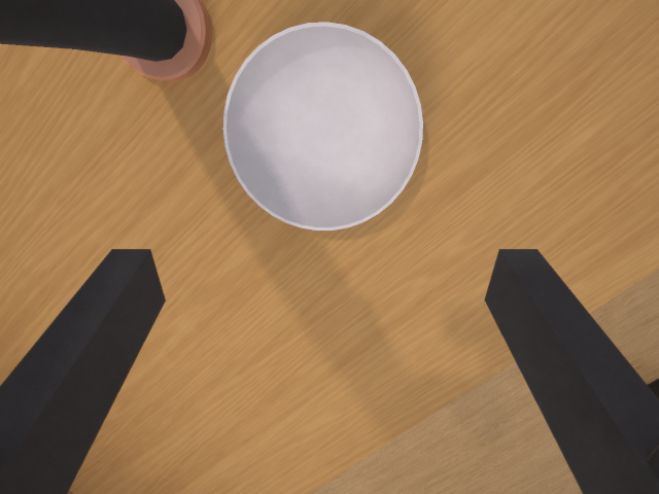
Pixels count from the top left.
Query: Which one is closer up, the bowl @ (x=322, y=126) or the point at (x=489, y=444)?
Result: The bowl @ (x=322, y=126).
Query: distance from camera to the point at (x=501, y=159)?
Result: Around 388 mm.
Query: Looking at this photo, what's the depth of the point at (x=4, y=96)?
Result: Around 399 mm.
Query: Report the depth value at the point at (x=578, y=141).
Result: Around 378 mm.
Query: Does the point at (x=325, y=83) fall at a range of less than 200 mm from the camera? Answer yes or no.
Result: No.
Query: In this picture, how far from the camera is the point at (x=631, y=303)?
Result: Around 1216 mm.
